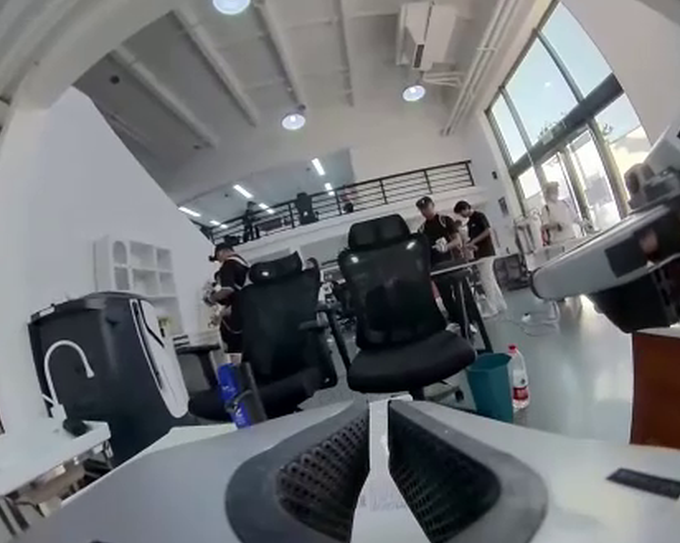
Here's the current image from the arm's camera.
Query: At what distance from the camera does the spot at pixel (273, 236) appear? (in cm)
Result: 654.8 cm.
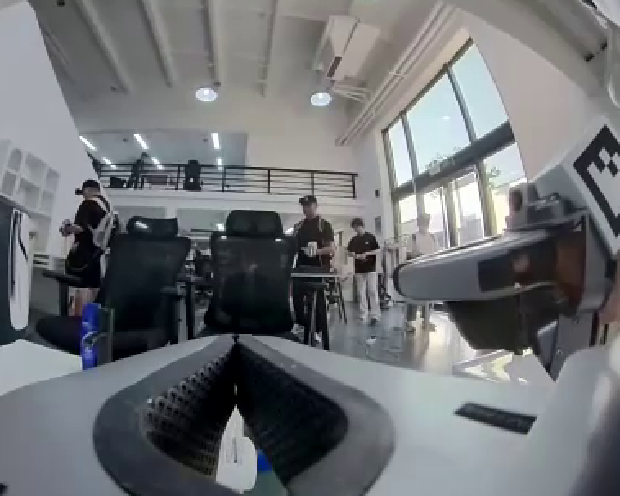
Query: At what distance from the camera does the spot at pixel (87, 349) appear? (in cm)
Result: 44.0 cm.
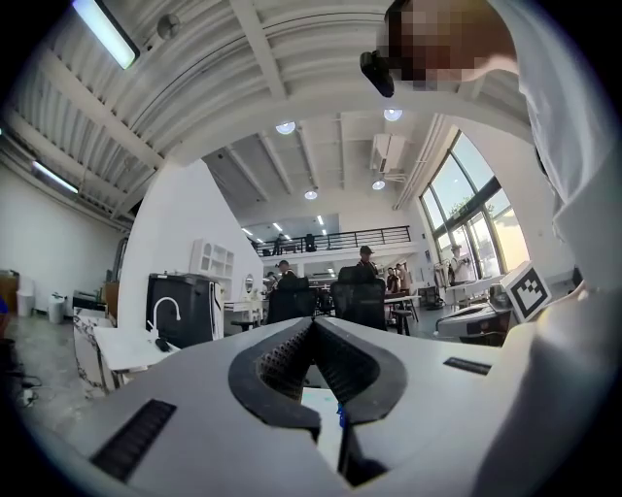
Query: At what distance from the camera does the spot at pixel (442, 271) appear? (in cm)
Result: 406.8 cm.
